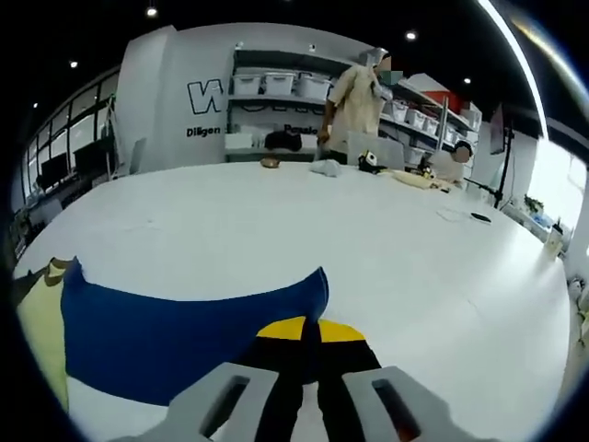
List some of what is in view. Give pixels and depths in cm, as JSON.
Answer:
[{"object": "person", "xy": [354, 97], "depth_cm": 101.9}, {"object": "blue sleeve", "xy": [184, 321], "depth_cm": 13.9}, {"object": "white table", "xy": [368, 240], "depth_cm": 31.8}]

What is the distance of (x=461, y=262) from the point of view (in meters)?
0.28

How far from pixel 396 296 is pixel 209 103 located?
2.61 meters

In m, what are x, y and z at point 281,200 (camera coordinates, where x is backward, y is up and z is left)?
(-0.445, 0.071, 0.056)

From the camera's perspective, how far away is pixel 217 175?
2.031 ft

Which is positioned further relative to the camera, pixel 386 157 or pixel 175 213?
pixel 386 157

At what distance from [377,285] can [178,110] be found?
8.882 feet

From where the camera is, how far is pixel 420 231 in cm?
37.1

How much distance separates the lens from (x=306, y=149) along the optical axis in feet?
6.15

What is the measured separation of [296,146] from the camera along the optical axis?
70.96 inches

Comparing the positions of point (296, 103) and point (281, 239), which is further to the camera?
point (296, 103)

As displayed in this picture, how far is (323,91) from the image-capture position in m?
1.61

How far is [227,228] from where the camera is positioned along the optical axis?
31.2 cm

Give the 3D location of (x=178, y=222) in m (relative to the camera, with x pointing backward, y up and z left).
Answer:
(-0.316, 0.017, 0.244)

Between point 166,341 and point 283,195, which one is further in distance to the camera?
point 283,195

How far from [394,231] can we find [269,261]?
252 millimetres

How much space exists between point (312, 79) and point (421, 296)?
6.679 feet

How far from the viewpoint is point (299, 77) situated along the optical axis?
159.0 cm
